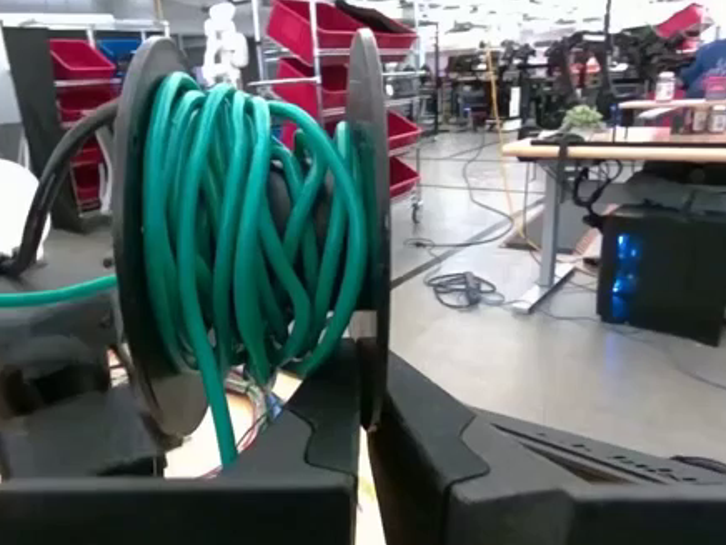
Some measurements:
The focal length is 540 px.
Q1. Please tell me the depth of the point at [512, 274] as seen from the camera. Roughly is fine.
A1. About 3.0 m from the camera.

Q2. i need the depth for the point at [525, 329]
Roughly is fine.
A2. Looks like 2.4 m.

Q3. Distance of the point at [715, 94] from the lens? Roughly is fine.
A3. Approximately 2.2 m.

Q4. Let me know the depth of the point at [395, 279]. Roughly is fine.
A4. Around 3.0 m.

Q5. depth from camera for the point at [443, 229]
Roughly is fine.
A5. Its depth is about 3.8 m.

Q6. Between the point at [710, 90] and the point at [315, 352], which is at greater depth?
A6. the point at [710, 90]

